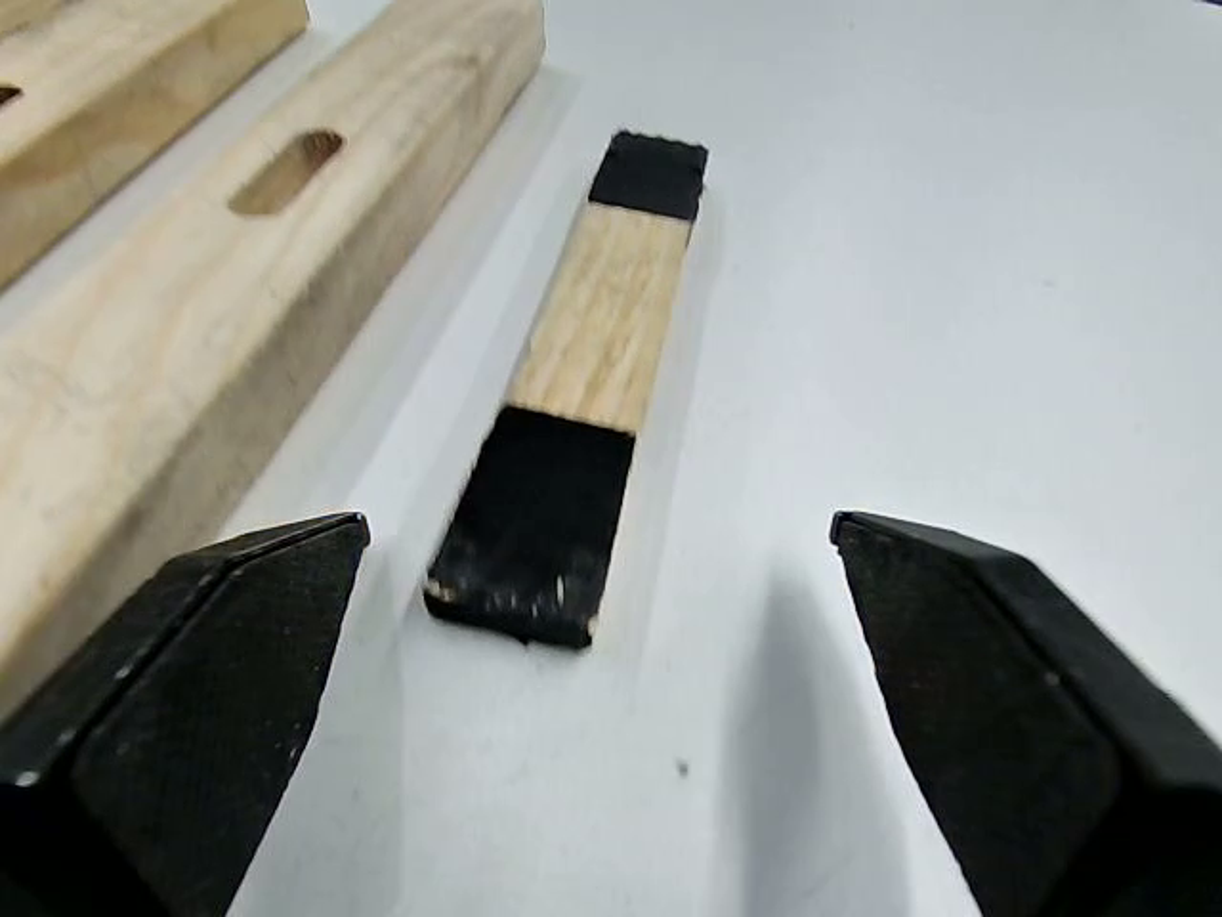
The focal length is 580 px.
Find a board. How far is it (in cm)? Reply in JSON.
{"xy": [155, 383], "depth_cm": 9.4}
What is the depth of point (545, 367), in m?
0.12
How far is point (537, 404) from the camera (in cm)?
11.7
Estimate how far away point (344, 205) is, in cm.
12.1
